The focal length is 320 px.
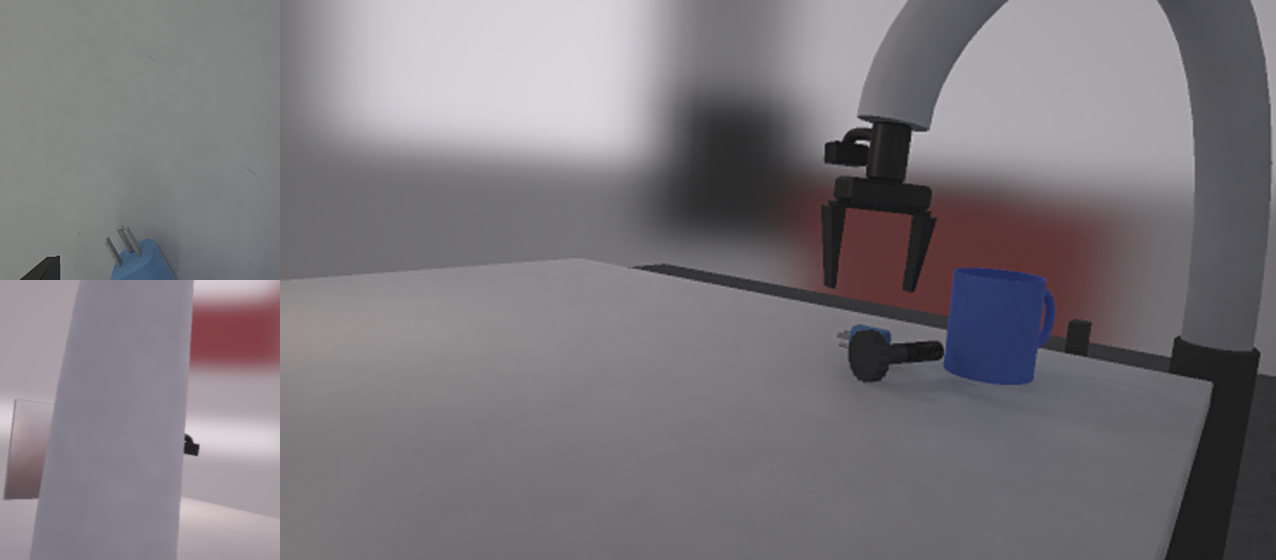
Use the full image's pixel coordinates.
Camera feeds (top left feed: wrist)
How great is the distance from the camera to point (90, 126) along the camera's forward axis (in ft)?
0.65

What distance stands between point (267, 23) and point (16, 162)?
0.17m

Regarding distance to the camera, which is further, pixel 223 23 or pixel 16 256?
pixel 16 256

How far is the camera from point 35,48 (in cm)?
19.7

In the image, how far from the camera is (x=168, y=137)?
194 millimetres

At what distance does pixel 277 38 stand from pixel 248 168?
79mm

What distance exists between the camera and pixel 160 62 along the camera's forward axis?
0.19m

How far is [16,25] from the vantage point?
0.20 m

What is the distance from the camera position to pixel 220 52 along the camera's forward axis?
18.7 cm

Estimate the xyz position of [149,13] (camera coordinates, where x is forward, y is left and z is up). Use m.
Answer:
(0.189, -0.006, 0.074)

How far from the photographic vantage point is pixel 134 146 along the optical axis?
0.645ft

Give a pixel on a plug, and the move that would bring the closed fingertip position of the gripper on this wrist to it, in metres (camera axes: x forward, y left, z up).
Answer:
(139, 262), offset (0.040, 0.015, -0.009)

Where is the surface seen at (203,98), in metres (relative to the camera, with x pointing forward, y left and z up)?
(0.190, -0.038, 0.025)

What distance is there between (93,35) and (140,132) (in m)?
0.06

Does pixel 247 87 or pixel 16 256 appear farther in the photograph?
pixel 16 256

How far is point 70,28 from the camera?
19.4 cm

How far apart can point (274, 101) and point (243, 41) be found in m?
0.04
